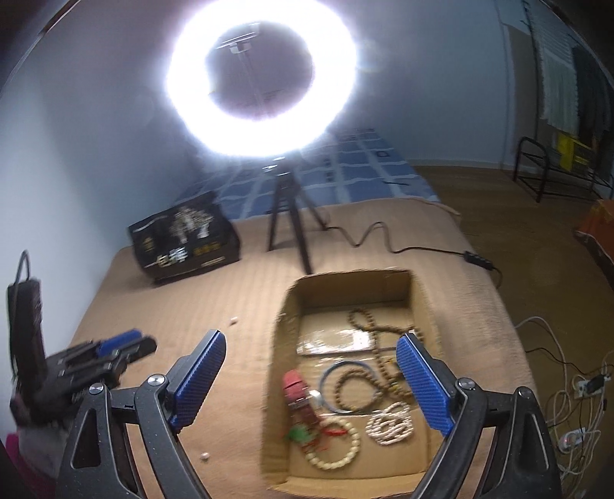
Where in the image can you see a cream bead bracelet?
(334, 445)

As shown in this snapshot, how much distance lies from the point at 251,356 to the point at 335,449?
17.4 cm

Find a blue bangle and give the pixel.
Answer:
(338,370)

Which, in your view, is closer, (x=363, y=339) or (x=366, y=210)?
(x=363, y=339)

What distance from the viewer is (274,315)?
0.36m

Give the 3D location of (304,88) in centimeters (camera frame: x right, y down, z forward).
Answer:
(-0.5, -23.5, 24.5)

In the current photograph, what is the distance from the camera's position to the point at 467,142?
4.313 ft

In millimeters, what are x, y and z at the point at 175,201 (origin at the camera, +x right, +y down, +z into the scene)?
(-622, -307, 948)

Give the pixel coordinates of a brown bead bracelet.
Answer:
(355, 392)

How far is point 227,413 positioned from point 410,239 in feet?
1.43

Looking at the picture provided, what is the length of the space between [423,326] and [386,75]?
5.279 ft

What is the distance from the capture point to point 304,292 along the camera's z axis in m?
0.33

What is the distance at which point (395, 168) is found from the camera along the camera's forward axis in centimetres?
73.2

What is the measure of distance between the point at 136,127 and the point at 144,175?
0.23 m

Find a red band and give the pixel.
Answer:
(297, 390)

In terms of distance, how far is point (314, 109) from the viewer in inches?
10.41

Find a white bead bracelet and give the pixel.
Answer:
(390, 424)

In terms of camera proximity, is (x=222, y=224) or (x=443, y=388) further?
(x=222, y=224)

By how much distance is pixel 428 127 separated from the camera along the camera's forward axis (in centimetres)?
131.0

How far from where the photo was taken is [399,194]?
1.934 feet

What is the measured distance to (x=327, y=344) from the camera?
30.2cm

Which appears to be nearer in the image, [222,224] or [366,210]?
[222,224]

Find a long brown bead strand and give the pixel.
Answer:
[376,351]
